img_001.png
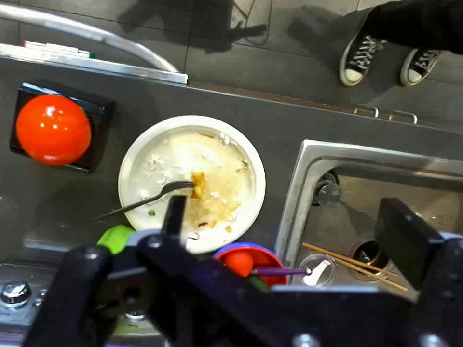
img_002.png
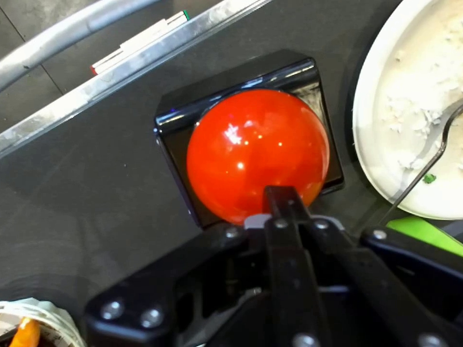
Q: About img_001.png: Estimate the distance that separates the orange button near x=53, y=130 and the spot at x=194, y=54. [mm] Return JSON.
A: {"result_mm": 949}
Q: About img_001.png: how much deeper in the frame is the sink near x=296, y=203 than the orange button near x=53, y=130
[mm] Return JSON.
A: {"result_mm": 173}
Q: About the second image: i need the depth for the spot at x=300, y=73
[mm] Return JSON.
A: {"result_mm": 210}
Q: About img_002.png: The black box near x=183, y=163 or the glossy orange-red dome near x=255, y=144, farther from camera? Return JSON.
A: {"result": "black box"}
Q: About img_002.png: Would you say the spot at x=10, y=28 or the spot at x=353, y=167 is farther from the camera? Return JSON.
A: {"result": "spot at x=10, y=28"}
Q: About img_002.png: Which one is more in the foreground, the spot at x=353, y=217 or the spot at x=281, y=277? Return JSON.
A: {"result": "spot at x=281, y=277"}
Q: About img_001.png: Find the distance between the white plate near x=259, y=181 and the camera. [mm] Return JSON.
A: {"result_mm": 553}
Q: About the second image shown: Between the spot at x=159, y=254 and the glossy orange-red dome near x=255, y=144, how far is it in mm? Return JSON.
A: {"result_mm": 196}
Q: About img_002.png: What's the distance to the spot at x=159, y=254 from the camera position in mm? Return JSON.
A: {"result_mm": 342}
